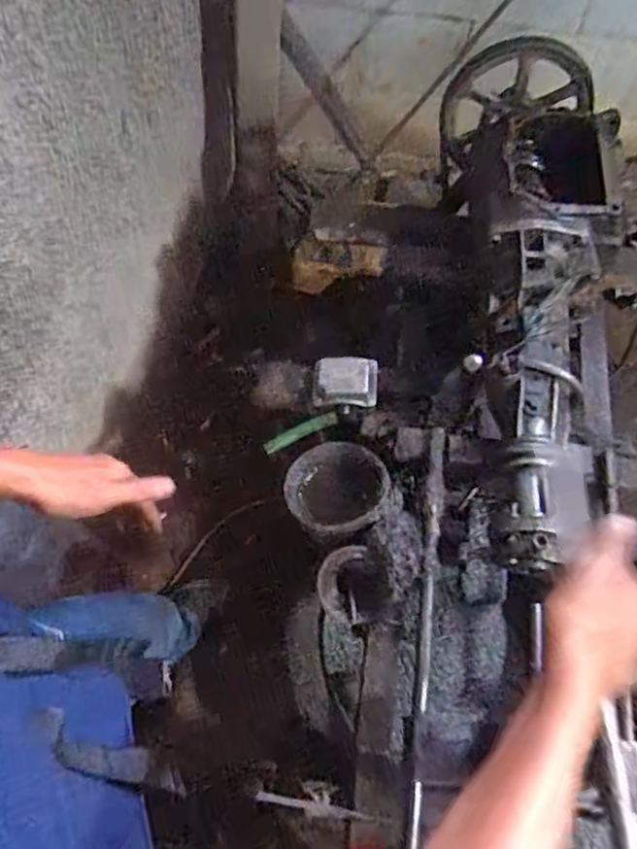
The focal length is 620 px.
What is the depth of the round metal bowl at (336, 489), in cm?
79.0
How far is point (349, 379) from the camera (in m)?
0.849
